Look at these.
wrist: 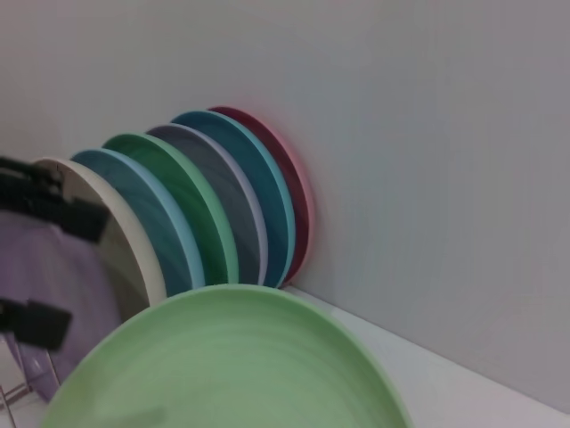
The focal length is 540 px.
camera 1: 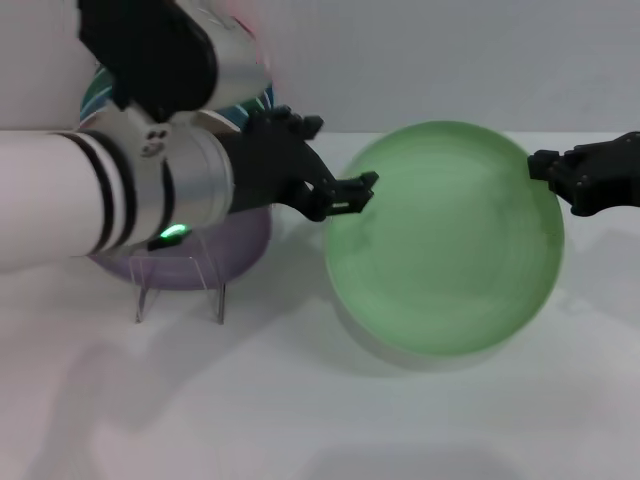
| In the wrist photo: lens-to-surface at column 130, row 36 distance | 58.5 cm |
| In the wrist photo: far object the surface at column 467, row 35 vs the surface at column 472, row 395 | The surface at column 472, row 395 |
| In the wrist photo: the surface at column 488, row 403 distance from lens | 43.2 cm |
